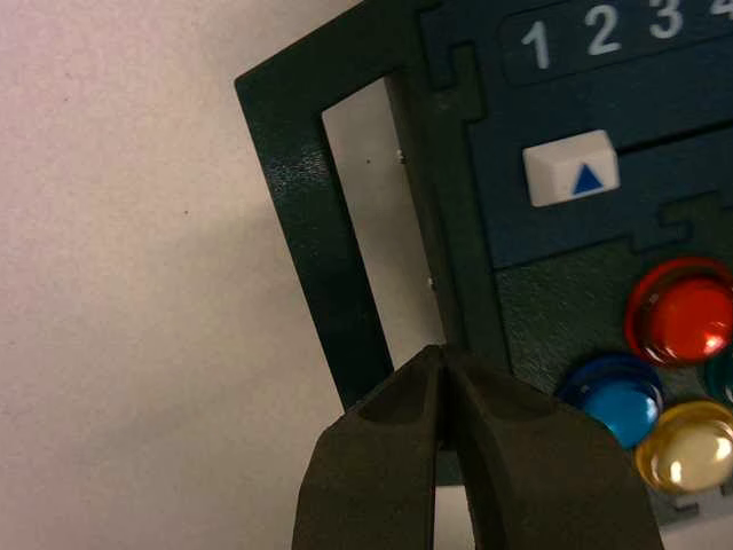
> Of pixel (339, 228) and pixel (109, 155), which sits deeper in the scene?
pixel (109, 155)
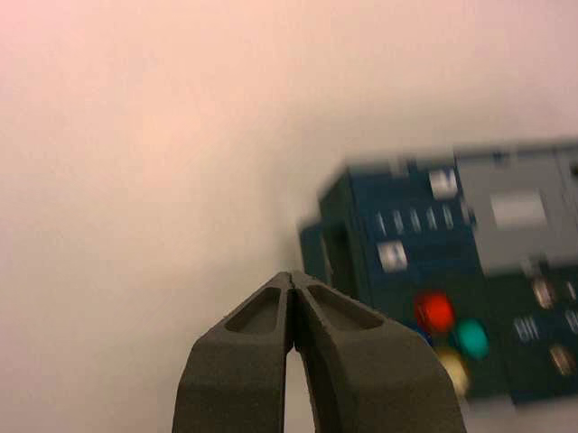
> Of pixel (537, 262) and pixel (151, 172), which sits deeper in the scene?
pixel (151, 172)
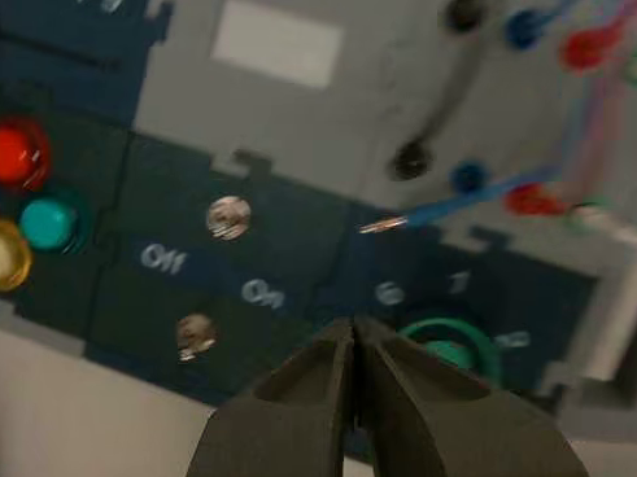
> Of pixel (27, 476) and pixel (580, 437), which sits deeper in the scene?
pixel (27, 476)
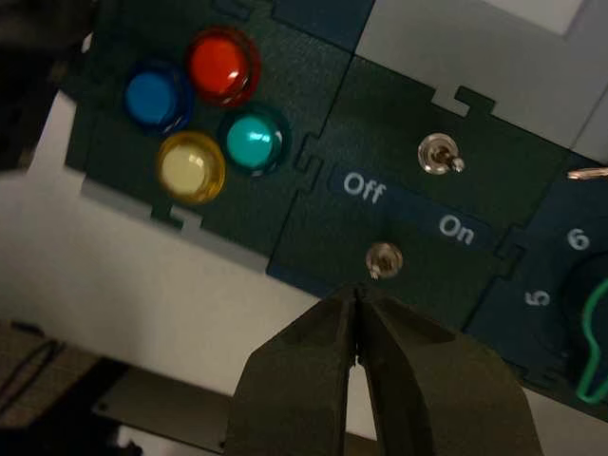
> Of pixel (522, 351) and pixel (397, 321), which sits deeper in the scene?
pixel (522, 351)
